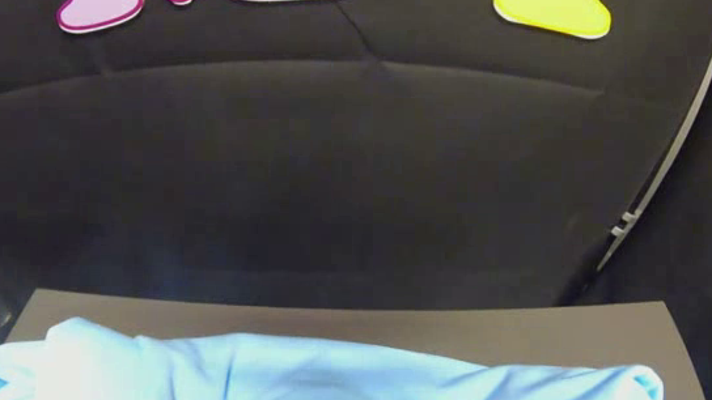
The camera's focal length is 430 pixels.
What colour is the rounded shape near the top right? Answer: It is bright yellow.
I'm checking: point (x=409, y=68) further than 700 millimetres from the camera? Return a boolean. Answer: false
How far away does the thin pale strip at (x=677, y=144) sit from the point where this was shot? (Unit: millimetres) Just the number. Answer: 525
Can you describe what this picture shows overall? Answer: A crumpled light blue cloth lies on a flat grey-brown surface at the bottom of the view. Behind it is a large dark backdrop with a curved seam or crease across it, and parts of some colourful rounded shapes show along the top. A thin pale strip curves down the right side.
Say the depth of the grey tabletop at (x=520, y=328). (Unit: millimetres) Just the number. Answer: 235
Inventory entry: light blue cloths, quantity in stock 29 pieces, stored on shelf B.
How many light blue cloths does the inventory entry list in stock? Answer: 29 pieces
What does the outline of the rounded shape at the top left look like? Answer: It has a darker magenta line running around it, with a white edge outside that.
